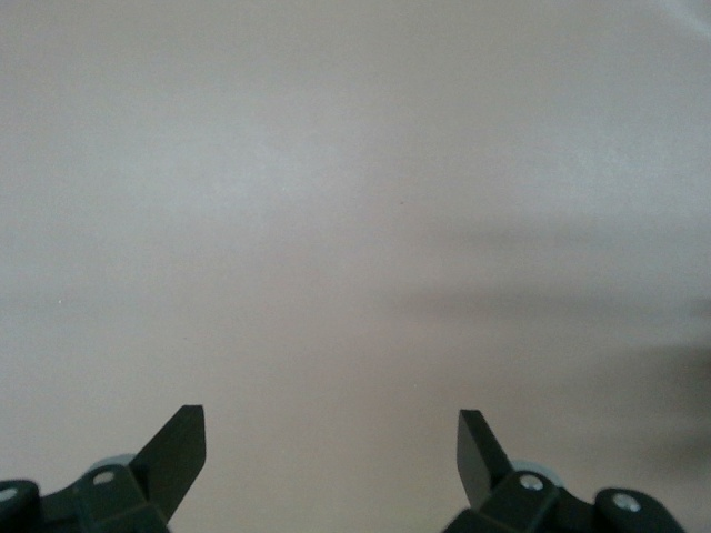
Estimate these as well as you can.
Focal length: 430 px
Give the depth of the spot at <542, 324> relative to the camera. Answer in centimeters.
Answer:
62.8 cm
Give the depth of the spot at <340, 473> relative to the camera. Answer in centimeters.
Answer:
67.2 cm
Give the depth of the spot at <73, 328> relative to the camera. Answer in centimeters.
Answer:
65.6 cm
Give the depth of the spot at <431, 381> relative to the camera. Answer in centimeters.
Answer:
64.6 cm
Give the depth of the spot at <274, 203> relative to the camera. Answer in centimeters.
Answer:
62.0 cm
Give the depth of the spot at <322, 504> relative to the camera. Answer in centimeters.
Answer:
68.0 cm
